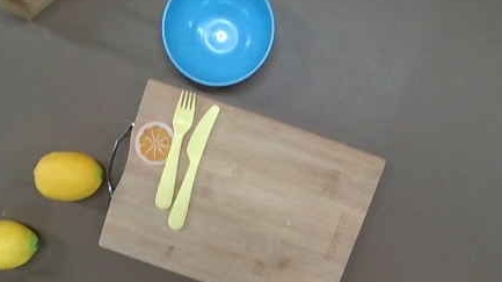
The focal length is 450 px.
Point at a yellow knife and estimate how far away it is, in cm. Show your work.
Position in the image: (176, 218)
Endpoints: (172, 227), (209, 109)
Size in the image = sqrt((209 - 172)**2 + (227 - 109)**2) = 124 px
True size ~ 16.6 cm
Depth = focal length * true size / size in the image = 450 * 16.6 / 124 = 60.2 cm
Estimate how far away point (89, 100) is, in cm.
60.5
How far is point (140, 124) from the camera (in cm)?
59.4
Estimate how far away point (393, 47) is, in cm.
58.0
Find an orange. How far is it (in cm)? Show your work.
Position in the image: (153, 139)
Endpoints: (147, 163), (158, 120)
Size in the image = sqrt((158 - 147)**2 + (163 - 120)**2) = 44 px
True size ~ 5.8 cm
Depth = focal length * true size / size in the image = 450 * 5.8 / 44 = 59.3 cm
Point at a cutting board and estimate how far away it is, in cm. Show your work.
Position in the image: (282, 197)
Endpoints: (126, 161), (353, 242)
Size in the image = sqrt((353 - 126)**2 + (242 - 161)**2) = 241 px
True size ~ 32.3 cm
Depth = focal length * true size / size in the image = 450 * 32.3 / 241 = 60.3 cm
